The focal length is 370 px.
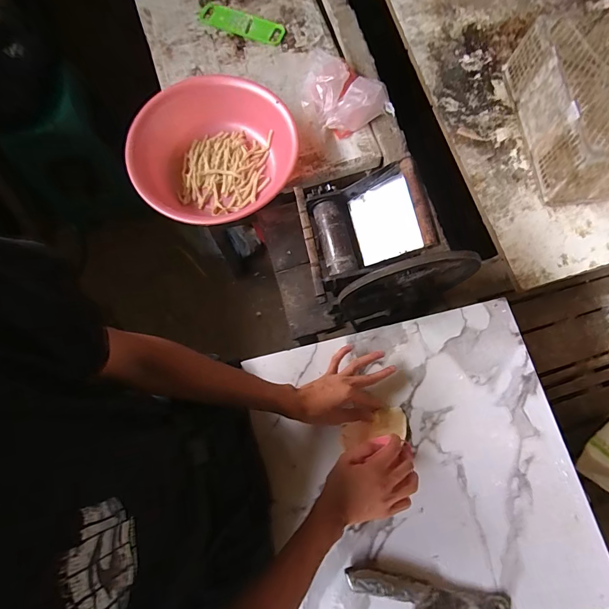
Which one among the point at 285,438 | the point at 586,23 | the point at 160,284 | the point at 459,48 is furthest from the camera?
the point at 160,284

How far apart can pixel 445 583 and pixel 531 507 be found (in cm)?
17.7

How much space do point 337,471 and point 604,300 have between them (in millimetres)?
972

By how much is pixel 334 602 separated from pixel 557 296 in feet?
3.190

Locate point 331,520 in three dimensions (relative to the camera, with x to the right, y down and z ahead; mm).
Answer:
(38, 291, 497)

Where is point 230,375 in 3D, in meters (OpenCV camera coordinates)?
(-0.097, 0.097, 0.514)

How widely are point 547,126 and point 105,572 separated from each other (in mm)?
1169

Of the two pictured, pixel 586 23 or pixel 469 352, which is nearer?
pixel 469 352

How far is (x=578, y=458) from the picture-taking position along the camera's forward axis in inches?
32.37

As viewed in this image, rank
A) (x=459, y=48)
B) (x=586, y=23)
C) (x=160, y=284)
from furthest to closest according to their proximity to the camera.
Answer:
(x=160, y=284) > (x=459, y=48) > (x=586, y=23)

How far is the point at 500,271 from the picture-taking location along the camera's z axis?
0.898m

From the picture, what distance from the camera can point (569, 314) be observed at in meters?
1.020

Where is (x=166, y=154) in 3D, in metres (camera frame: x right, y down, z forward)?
(-0.365, -0.403, 1.037)

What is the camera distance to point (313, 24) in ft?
3.869

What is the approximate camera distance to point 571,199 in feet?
2.998

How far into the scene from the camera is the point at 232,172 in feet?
3.347

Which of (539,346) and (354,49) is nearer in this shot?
(539,346)

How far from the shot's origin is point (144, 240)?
161.7 centimetres

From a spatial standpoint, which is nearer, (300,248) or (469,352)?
(469,352)

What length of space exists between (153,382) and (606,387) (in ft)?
3.727

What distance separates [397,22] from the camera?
1.120 meters

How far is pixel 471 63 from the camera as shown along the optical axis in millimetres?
1071

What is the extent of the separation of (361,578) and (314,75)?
1.167 metres
